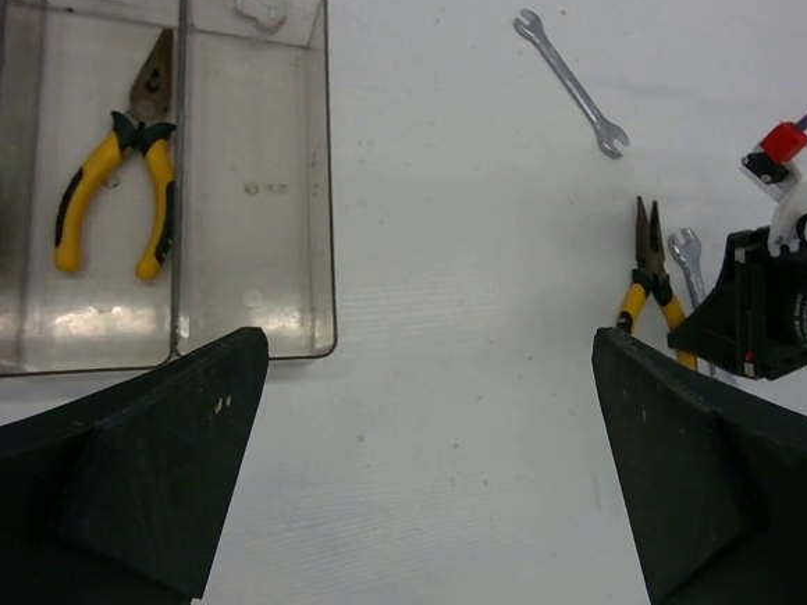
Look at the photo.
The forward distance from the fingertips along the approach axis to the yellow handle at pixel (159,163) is 0.164 m.
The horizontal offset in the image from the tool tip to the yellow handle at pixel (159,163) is 0.159 m left.
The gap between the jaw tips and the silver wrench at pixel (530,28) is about 0.391 m.
